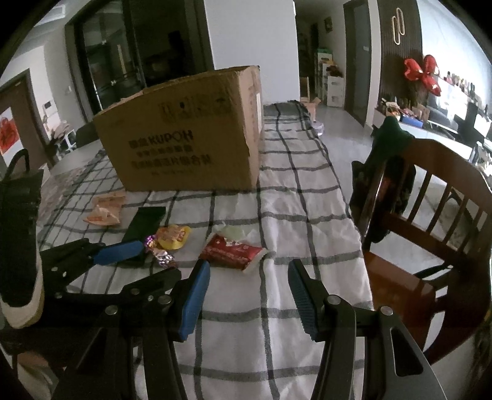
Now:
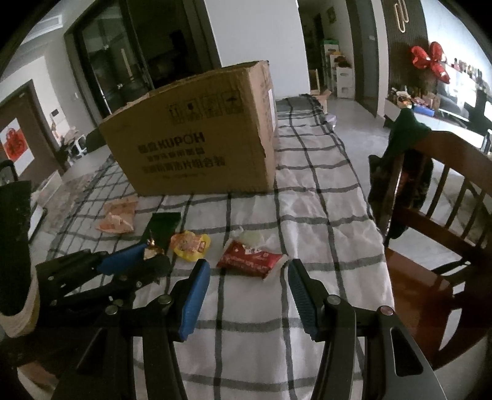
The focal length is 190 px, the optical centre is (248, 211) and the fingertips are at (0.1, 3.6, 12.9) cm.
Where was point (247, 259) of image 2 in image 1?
[227, 251]
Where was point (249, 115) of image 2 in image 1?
[236, 116]
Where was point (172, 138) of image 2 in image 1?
[162, 135]
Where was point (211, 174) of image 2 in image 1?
[197, 172]
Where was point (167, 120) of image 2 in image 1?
[158, 117]
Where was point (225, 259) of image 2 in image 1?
[207, 250]
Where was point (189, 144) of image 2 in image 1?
[178, 141]
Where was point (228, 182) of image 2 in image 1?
[213, 179]
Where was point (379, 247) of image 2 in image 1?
[357, 244]
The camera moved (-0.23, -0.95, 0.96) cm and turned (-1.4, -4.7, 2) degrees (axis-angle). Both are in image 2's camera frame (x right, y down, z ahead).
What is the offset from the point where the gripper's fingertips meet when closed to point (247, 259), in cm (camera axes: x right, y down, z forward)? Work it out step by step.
Same point in image 1: (227, 251)
Lens distortion: small
Corrected for the turn = (227, 251) rotated by (1.4, 4.7, -2) degrees = (244, 246)
Shift in y = 246 − 259 = -13 px
Pixels from centre = 246 − 211 = 35 px
Depth = (focal length × move down − pixels from centre × move ahead) / shift = (190 × (-0.95) − 35 × 0.96) / (-13) = (-180.5 − 33.6) / (-13) = -214.1 / (-13) = 16.5 cm
Right of the camera = (x − centre x) × depth / focal length = (247 − 248) × 16.5 / 190 = -0.1 cm
Down from the camera = (y − centre y) × depth / focal length = (259 − 211) × 16.5 / 190 = 4.2 cm
From the fingertips = (right, down, depth) − fingertips = (-0.1, 4.2, 16.5) − (0.1, 3.6, 12.9) = (-0.2, 0.6, 3.6) cm
Between the fingers? no
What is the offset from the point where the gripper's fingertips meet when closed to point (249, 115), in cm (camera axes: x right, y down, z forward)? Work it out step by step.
Same point in image 1: (236, 116)
Lens distortion: small
Corrected for the turn = (236, 116) rotated by (1.4, 4.7, -2) degrees = (248, 111)
Shift in y = 111 − 115 = -4 px, too small to triangulate
Estimated depth ≈ 15.9 cm
Right of the camera ≈ 0.1 cm
Down from the camera ≈ -8.9 cm
From the fingertips = (right, down, depth) − fingertips = (0.1, -8.9, 15.9) − (0.1, 3.6, 12.9) = (0.0, -12.5, 3.0) cm
Between the fingers? no
